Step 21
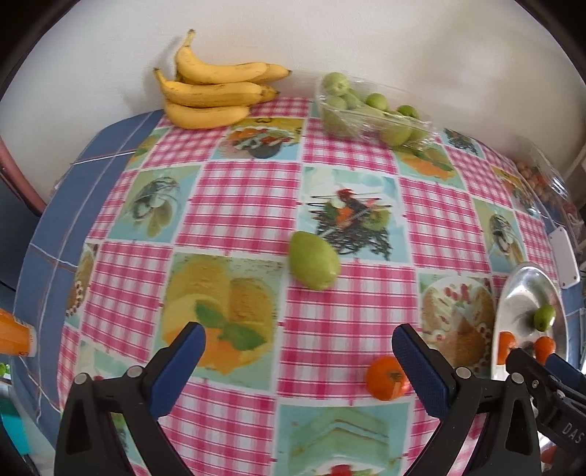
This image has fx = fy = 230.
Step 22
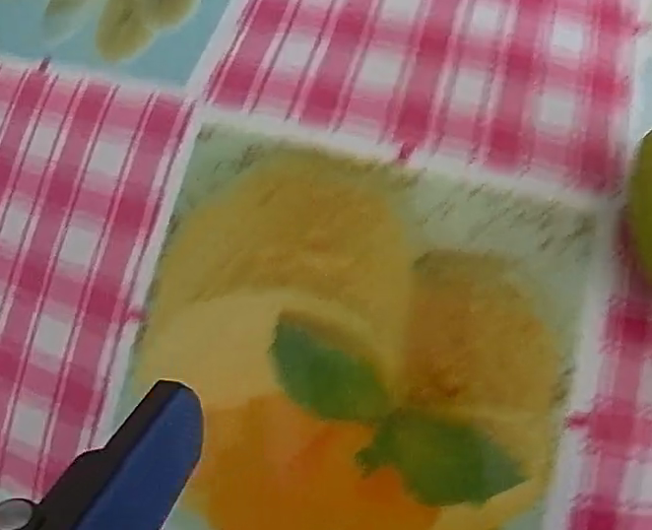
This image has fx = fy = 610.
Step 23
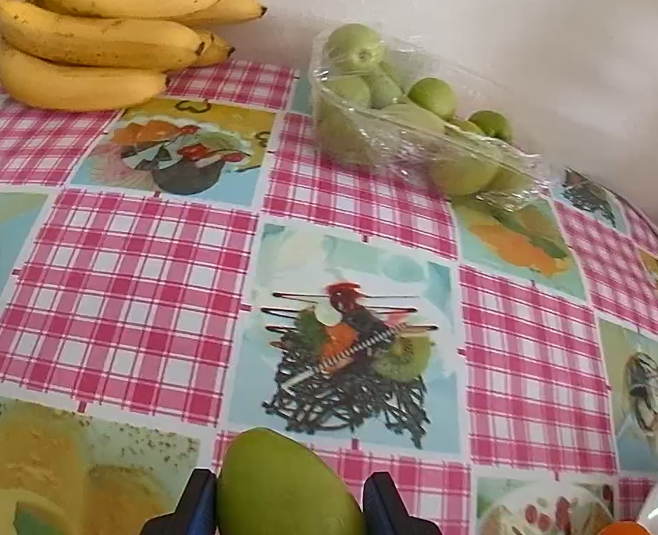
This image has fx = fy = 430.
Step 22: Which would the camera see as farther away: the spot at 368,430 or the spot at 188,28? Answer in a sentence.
In terms of distance to the camera, between the spot at 368,430 and the spot at 188,28 the larger belongs to the spot at 188,28.
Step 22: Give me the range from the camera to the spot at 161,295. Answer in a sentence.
The distance from the camera to the spot at 161,295 is 15.9 centimeters.
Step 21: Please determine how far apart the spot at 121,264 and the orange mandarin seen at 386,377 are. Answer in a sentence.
The spot at 121,264 and the orange mandarin seen at 386,377 sit about 28.5 centimeters from each other.
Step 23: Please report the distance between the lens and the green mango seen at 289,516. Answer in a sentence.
The green mango seen at 289,516 lies at roughly 8.8 centimeters from the camera.
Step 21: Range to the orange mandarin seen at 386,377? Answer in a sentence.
In camera coordinates, the orange mandarin seen at 386,377 has a depth of 13.6 centimeters.
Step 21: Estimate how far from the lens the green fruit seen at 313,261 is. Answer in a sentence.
In camera coordinates, the green fruit seen at 313,261 has a depth of 17.0 centimeters.
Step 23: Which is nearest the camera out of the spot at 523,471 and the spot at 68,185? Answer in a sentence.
Between the spot at 68,185 and the spot at 523,471, the nearer to the camera turns out to be the spot at 523,471.
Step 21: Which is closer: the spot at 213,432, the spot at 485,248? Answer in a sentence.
Between the spot at 213,432 and the spot at 485,248, the one more in the foreground is the spot at 213,432.
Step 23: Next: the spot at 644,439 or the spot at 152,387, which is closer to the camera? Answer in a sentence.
Between the spot at 644,439 and the spot at 152,387, the lens is nearest to the spot at 152,387.
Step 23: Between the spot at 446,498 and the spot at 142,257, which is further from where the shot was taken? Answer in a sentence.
Ranking the spot at 142,257 and the spot at 446,498 by depth, the farther comes out as the spot at 142,257.
